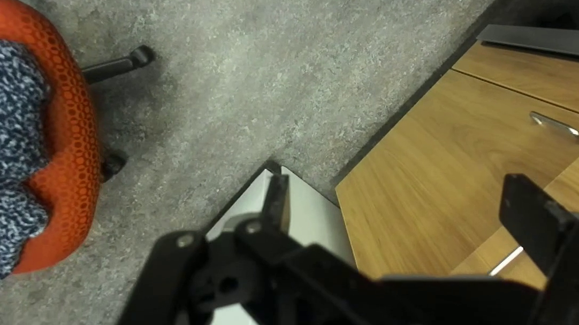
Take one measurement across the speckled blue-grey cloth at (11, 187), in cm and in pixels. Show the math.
Actual span: about 38.1 cm
Edge pixels: (11, 42), (11, 272)
Span in pixels = 272 - 42 = 230 px
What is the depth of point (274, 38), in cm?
112.1
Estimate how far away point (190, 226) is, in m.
1.24
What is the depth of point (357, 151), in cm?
124.3
